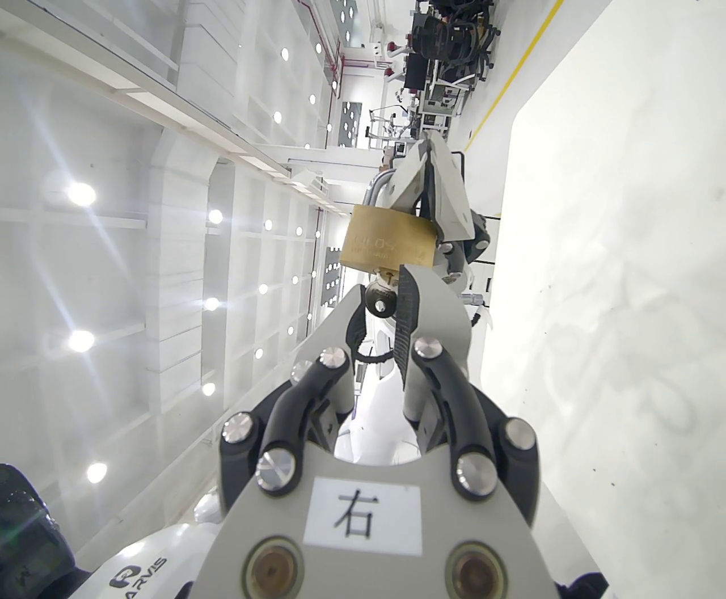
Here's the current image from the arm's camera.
Comparing point (592,37) with the padlock seen at (388,244), the object at greater depth is point (592,37).
Point (611,416) lies at roughly 10.1 inches from the camera.
From the viewpoint of this photo, point (624,465) is 9.1 inches away.
